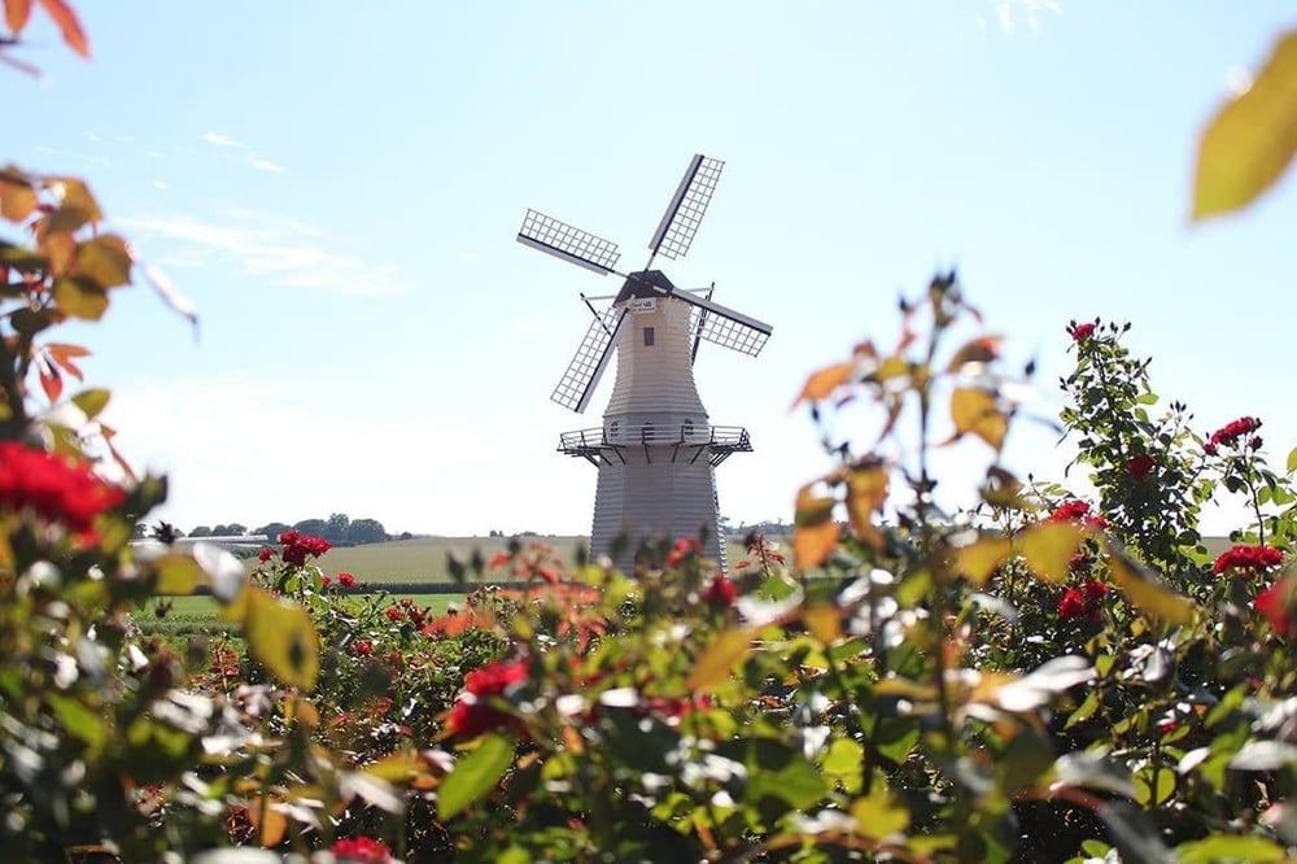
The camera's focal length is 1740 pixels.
The actual distance between the yellow leaf at (282,638) and the blurred leaf at (1230,850) is close to 396 mm.
Comparing how far the red rose at (481,698) and the yellow leaf at (282,638) are from the camera, the farther is the red rose.
In this image, the depth of the blurred leaf at (1230,850) is roughly 687 mm.
